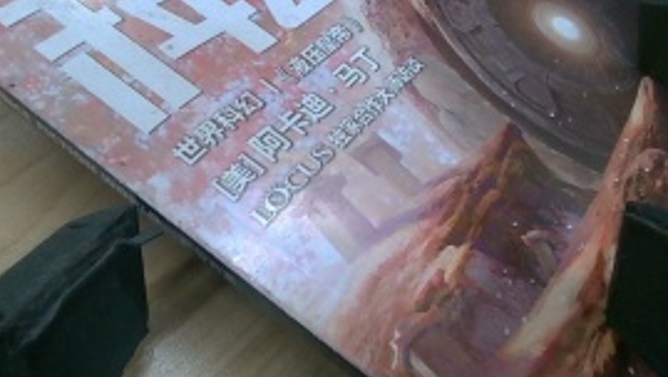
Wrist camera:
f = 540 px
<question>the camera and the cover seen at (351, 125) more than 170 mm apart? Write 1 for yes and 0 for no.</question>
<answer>0</answer>
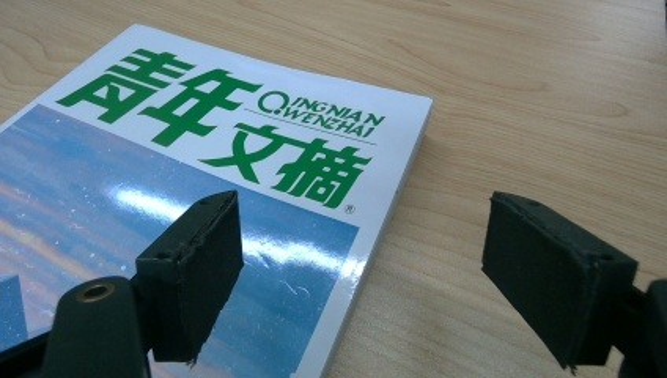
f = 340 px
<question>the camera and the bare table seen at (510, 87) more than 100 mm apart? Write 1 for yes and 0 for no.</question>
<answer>1</answer>
